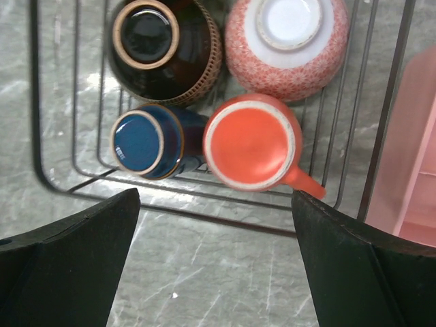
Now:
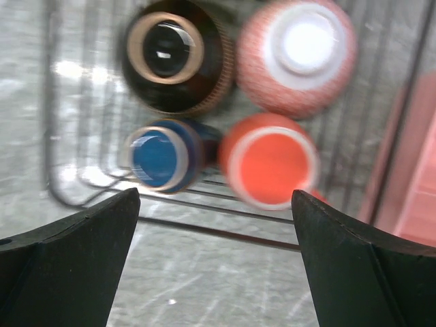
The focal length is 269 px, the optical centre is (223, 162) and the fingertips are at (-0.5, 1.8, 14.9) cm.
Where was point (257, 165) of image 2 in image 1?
[231, 141]
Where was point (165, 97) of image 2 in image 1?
[150, 84]
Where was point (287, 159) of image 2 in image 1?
[262, 133]
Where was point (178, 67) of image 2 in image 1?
[159, 52]
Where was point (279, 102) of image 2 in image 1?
[267, 83]
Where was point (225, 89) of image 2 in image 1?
[214, 75]
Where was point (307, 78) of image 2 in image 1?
[293, 55]
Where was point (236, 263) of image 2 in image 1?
[237, 256]
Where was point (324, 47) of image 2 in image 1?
[309, 20]
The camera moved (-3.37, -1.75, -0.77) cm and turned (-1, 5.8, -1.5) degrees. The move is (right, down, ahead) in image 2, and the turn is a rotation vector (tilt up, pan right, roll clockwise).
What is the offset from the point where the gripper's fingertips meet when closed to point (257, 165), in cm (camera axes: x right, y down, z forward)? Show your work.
Match in image 1: (231, 141)
Lens distortion: small
With the camera's turn undone = (231, 141) rotated by (1, -5.8, 1.5) degrees = (204, 136)
Shift in x = 204 - 257 = -53 px
Pixels from centre = 204 - 223 = -19 px
Depth = (focal length × move right - pixels from centre × move ahead) / shift = (269 × (-3.37) - (-19) × (-0.77)) / (-53) = (-906.53 - 14.63) / (-53) = -921.16 / (-53) = 17.4 cm
Right of the camera = (x - centre x) × depth / focal length = (257 - 223) × 17.4 / 269 = 2.2 cm
Down from the camera = (y - centre y) × depth / focal length = (165 - 162) × 17.4 / 269 = 0.2 cm
From the fingertips = (right, down, depth) - fingertips = (2.2, 0.2, 17.4) - (-0.5, 1.8, 14.9) = (2.7, -1.6, 2.5) cm
Would closing now pinch that exact spot? no
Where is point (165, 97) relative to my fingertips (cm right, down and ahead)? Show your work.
Match in image 1: (150, 84)
Lens distortion: small
With the camera's turn undone = (150, 84) rotated by (1, -5.8, 1.5) degrees = (122, 74)
Shift in x = 122 - 165 = -43 px
Pixels from centre = 122 - 223 = -101 px
Depth = (focal length × move right - pixels from centre × move ahead) / shift = (269 × (-3.37) - (-101) × (-0.77)) / (-43) = (-906.53 - 77.77) / (-43) = -984.3 / (-43) = 22.9 cm
Right of the camera = (x - centre x) × depth / focal length = (165 - 223) × 22.9 / 269 = -4.9 cm
Down from the camera = (y - centre y) × depth / focal length = (97 - 162) × 22.9 / 269 = -5.5 cm
From the fingertips = (right, down, depth) - fingertips = (-4.9, -5.5, 22.9) - (-0.5, 1.8, 14.9) = (-4.4, -7.3, 8.0) cm
Would closing now pinch that exact spot? no
